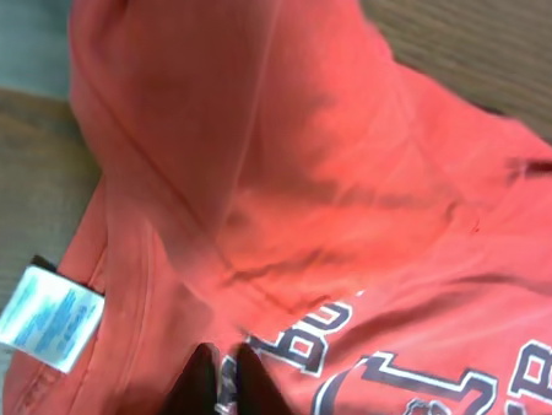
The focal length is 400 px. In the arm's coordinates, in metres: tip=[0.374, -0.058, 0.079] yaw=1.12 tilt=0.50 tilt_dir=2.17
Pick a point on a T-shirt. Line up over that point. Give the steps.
T-shirt: pixel (340, 221)
Going straight down, the gripper lands at: (171, 293)
Offset right in the picture ≈ 0.075 m
Offset up in the picture ≈ 0.032 m
Picture right, in the arm's axes = (cos(yaw), sin(yaw)) = (cos(1.12), sin(1.12)) = (0.436, 0.900)
Picture up, in the arm's axes = (-sin(yaw), cos(yaw)) = (-0.900, 0.436)
Move = offset right × picture right + offset up × picture up = 0.075 × (0.436, 0.900) + 0.032 × (-0.900, 0.436) = (0.004, 0.081) m
Target = tip + move = (0.374, -0.058) + (0.004, 0.081) = (0.378, 0.023) m
Length of the move = √(0.004² + 0.081²) = 0.081 m
Already lined up (within 0.02 m)? 0.081 ≥ 0.02, so no
